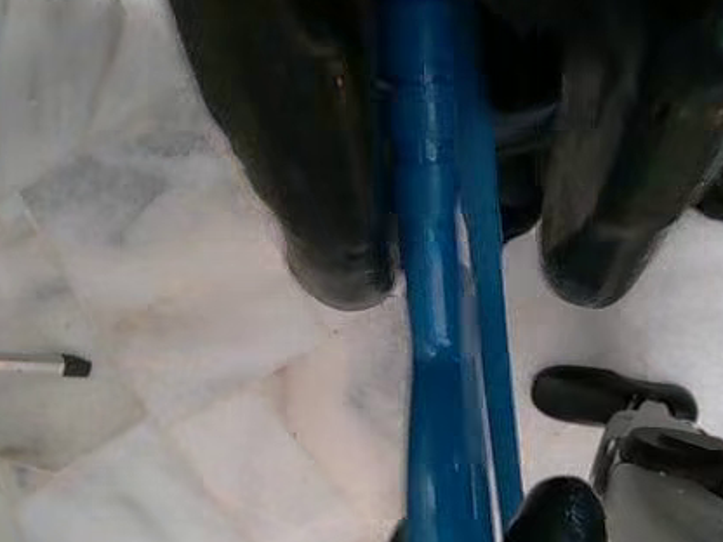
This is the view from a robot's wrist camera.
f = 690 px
farther one between the point at x=37, y=518 and the point at x=668, y=297 ... point at x=37, y=518
camera range to the point at x=46, y=410 (millimetres) ... 935
sensor-to-point at x=58, y=105 distance (millimetres) ... 915
viewer distance to the point at x=464, y=450 (millimetres) ... 74
the point at x=70, y=440 depth estimate (millimetres) ... 932
estimated depth of the point at x=6, y=532 (millimetres) ... 961
